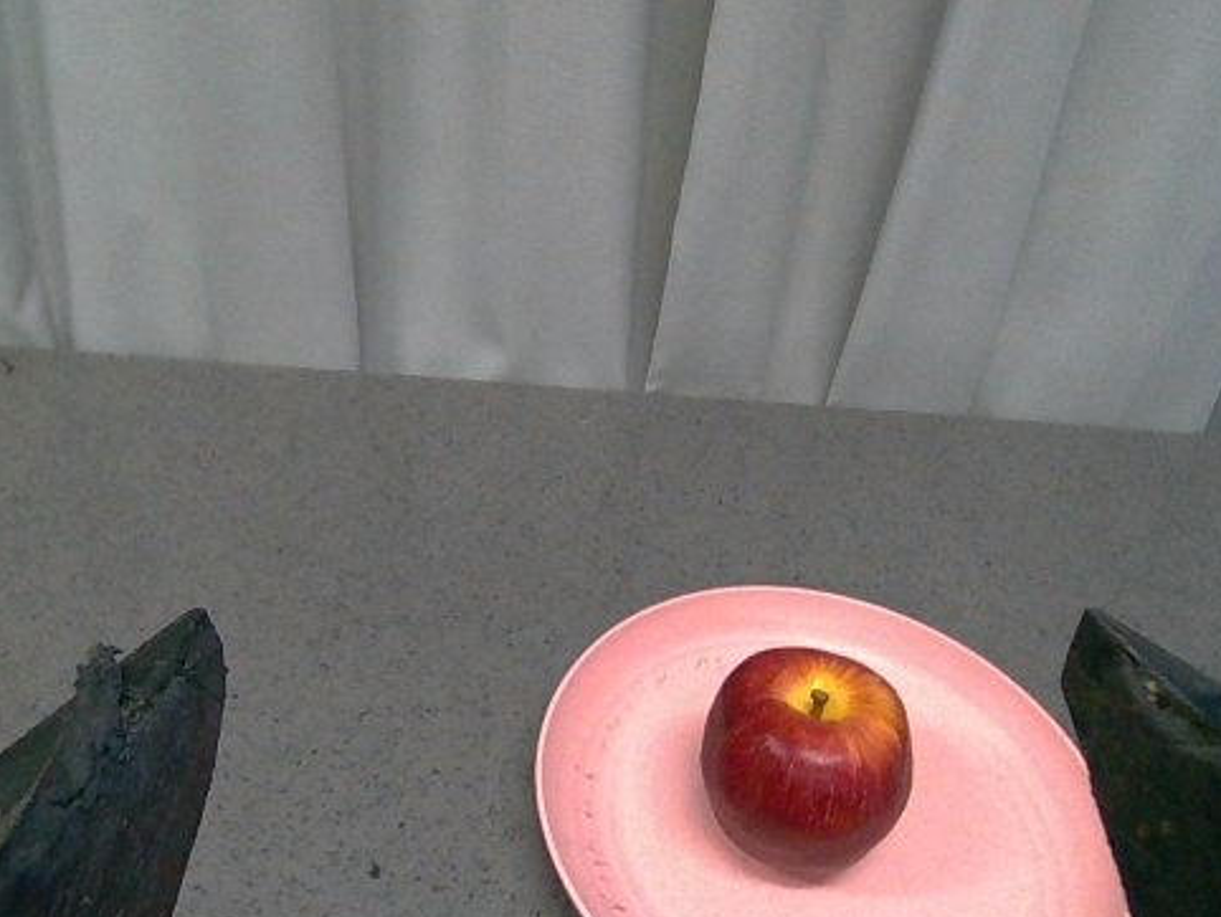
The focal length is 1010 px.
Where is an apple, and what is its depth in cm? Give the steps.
Pixel: (809, 746)
Edge pixels: (757, 856), (855, 661)
Size in the image = √((855 - 757)² + (856 - 661)²) = 218 px
Physical size ≈ 8.1 cm
Distance from the camera = focal length · physical size / size in the image = 1010 · 8.1 / 218 = 37.5 cm
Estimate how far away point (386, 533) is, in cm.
56.6
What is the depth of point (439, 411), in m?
0.674
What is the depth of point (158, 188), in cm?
65.4
